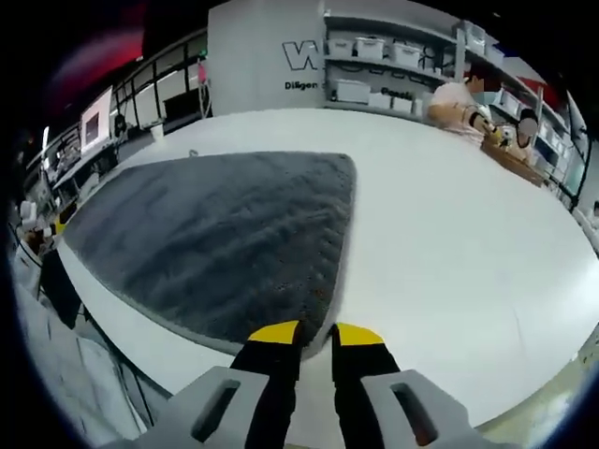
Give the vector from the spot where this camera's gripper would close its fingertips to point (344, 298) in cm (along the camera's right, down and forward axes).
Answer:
(1.5, -0.6, 1.1)

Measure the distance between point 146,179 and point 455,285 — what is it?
0.437m

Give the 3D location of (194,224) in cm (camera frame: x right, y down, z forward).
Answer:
(-10.4, -0.6, 15.7)

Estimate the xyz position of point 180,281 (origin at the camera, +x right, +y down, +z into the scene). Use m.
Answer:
(-0.097, 0.037, 0.122)

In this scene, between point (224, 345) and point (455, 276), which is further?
point (455, 276)

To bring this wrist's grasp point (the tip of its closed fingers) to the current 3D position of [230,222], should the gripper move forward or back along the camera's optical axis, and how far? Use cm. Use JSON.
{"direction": "forward", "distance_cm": 3.4}

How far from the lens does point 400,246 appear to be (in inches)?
7.46

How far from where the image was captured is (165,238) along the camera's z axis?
0.478 feet

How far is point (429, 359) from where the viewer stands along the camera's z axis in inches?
4.03

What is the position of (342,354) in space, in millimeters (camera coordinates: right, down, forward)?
(14, 53, 73)

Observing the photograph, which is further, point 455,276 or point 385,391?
point 455,276

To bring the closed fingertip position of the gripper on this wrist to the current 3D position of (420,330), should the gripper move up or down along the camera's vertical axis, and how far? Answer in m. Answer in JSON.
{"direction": "down", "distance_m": 0.020}

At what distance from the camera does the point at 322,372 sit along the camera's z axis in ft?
0.316

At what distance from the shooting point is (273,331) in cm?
9.0

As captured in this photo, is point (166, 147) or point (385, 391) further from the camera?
point (166, 147)

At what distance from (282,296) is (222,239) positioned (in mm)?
68

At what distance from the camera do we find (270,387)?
52 mm

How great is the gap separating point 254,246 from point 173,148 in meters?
0.401

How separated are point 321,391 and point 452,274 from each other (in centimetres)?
17.2

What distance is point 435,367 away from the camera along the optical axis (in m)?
0.097

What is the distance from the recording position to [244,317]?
0.110 meters

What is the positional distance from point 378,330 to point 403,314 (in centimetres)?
2.7

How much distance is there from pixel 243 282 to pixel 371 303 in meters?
0.094

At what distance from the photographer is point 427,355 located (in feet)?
0.344

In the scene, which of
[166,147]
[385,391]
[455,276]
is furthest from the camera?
[166,147]

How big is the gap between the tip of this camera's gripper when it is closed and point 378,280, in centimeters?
5.6

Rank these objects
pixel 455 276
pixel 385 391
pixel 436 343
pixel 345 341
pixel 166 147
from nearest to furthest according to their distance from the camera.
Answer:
pixel 385 391, pixel 345 341, pixel 436 343, pixel 455 276, pixel 166 147
